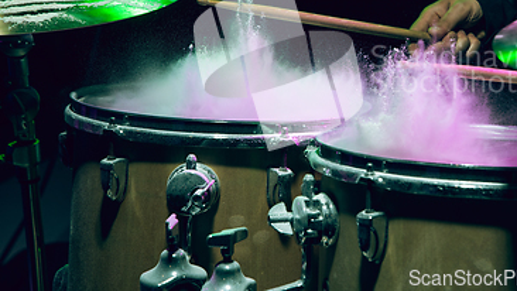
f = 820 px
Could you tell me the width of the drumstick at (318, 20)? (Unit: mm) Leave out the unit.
13
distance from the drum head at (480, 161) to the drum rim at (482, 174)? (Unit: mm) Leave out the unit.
97
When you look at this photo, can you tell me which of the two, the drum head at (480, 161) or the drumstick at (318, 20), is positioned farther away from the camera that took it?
drumstick
